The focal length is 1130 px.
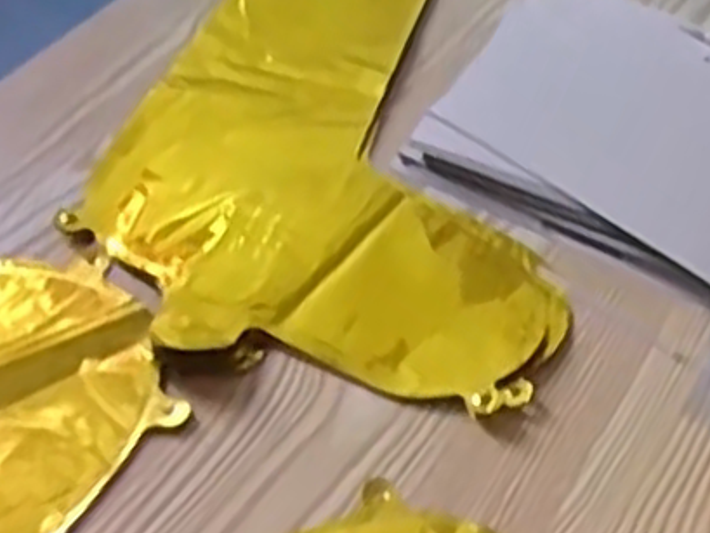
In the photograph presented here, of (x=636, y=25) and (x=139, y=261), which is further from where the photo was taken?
(x=636, y=25)

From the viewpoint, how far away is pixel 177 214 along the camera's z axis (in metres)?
0.587

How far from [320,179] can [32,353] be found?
0.597ft

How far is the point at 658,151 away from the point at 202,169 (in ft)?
0.819

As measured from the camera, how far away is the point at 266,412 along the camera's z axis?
0.500 meters

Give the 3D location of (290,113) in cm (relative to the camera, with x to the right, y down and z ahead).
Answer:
(-3.6, -8.7, 65.3)

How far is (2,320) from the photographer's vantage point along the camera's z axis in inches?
21.65

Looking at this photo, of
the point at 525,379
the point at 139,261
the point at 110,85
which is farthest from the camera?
the point at 110,85

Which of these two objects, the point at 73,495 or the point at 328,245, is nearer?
the point at 73,495

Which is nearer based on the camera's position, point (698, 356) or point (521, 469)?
point (521, 469)

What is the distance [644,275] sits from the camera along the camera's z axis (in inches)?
22.30

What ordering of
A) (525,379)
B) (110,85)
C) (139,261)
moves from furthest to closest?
(110,85)
(139,261)
(525,379)

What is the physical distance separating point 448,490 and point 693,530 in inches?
4.03

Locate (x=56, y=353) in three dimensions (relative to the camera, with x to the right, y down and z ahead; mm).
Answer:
(-134, 39, 512)

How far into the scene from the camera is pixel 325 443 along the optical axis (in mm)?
489

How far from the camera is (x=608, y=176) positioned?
606 millimetres

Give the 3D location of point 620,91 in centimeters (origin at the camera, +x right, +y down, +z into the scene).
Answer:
(15.2, -10.0, 64.1)

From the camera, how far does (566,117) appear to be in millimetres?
630

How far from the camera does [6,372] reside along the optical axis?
0.509 metres

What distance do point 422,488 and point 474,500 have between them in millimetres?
22

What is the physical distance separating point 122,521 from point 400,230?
211mm

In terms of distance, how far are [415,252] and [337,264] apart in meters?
0.040

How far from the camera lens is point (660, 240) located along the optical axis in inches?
22.76
